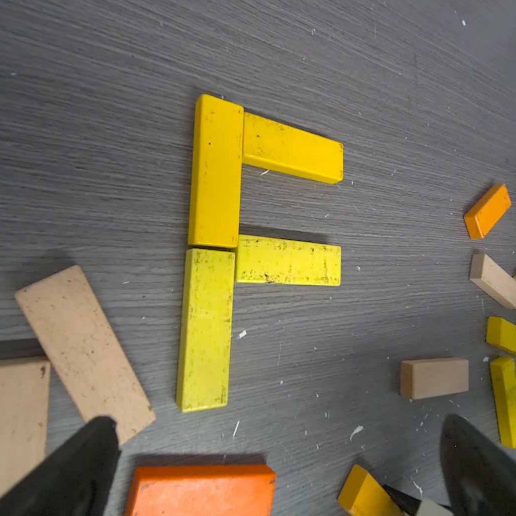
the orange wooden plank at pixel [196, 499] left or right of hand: left
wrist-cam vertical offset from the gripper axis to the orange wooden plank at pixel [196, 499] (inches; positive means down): 4.6
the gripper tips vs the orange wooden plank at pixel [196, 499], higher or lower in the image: higher
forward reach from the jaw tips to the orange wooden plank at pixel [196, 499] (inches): 1.8
